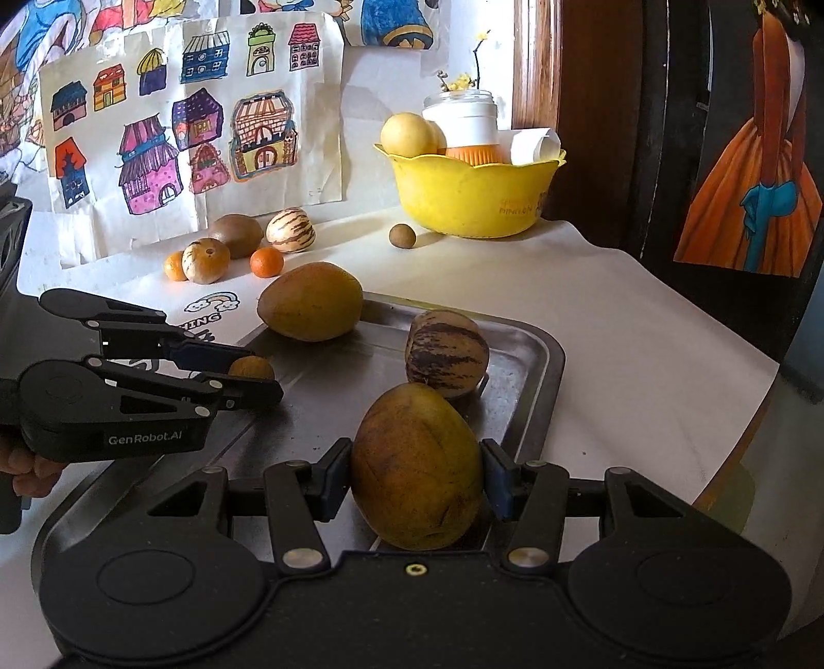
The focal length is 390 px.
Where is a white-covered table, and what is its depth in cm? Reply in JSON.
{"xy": [591, 287], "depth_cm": 32.9}
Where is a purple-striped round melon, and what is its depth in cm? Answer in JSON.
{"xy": [446, 354], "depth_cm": 18.8}
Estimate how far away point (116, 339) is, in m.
0.16
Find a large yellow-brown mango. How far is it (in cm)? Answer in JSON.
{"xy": [416, 469], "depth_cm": 10.8}
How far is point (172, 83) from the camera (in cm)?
27.2
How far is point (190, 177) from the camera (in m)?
0.35
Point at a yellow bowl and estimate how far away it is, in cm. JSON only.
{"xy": [471, 193], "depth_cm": 34.9}
